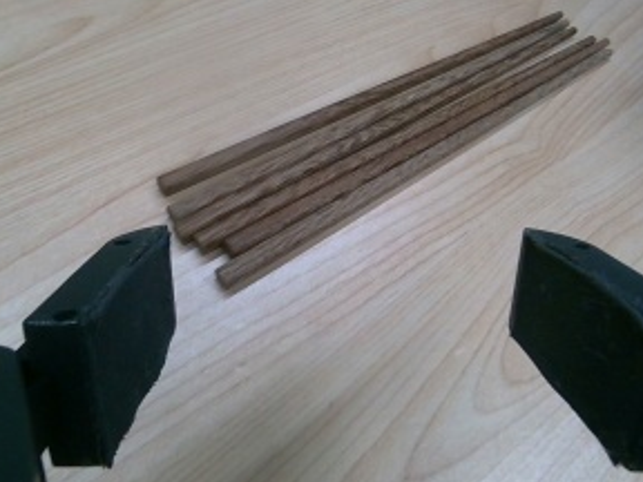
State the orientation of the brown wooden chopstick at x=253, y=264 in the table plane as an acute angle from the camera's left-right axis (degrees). 38
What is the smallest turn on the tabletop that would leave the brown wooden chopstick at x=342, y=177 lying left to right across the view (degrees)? 40
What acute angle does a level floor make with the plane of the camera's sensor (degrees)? 34
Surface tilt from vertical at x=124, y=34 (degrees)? 90
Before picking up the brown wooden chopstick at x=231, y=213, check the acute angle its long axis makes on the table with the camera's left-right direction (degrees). 40
